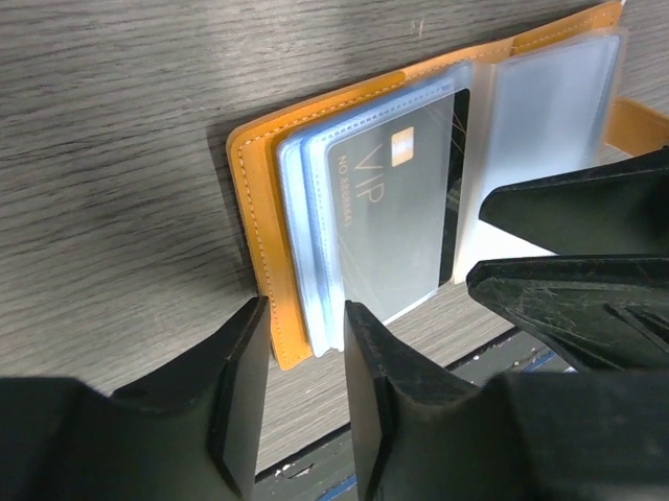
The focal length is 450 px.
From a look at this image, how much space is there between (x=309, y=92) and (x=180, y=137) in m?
0.037

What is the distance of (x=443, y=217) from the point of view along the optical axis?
169 millimetres

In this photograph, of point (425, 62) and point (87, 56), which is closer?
point (87, 56)

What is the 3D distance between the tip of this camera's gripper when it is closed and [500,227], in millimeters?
76

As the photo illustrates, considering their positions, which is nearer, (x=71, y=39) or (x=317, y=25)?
(x=71, y=39)

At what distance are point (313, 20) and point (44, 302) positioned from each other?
3.90 inches

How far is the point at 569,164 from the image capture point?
18.8cm

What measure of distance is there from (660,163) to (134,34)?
0.145m

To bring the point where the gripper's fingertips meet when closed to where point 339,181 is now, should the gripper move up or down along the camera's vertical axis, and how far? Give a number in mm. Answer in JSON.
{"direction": "up", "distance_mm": 39}

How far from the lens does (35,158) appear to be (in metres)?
0.094

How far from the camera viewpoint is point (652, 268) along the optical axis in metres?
0.112

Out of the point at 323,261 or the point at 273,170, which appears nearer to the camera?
the point at 273,170

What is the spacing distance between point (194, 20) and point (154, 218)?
0.163 ft

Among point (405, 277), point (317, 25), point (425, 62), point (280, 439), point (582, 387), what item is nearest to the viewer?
point (582, 387)

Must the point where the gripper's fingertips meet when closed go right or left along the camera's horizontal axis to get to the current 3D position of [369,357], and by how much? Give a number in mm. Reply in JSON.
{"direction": "right", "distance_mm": 18}

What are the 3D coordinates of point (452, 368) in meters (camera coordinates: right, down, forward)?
(0.073, 0.074, 0.284)

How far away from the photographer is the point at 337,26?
11.7 cm

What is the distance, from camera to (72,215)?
0.343 feet

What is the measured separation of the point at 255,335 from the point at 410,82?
8.6 cm

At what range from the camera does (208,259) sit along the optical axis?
134 millimetres

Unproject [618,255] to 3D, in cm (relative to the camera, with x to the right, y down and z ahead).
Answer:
(7.3, 0.1, 11.9)

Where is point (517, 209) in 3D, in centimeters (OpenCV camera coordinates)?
(6.2, -1.4, 15.7)

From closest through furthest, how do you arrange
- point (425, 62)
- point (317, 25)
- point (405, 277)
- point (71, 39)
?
1. point (71, 39)
2. point (317, 25)
3. point (425, 62)
4. point (405, 277)

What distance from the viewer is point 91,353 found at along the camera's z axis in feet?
0.420

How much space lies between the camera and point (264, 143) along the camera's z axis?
0.386ft

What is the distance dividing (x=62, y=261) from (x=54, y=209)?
15mm

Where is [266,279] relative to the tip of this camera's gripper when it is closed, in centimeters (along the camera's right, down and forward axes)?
(-1.1, -1.0, -0.6)
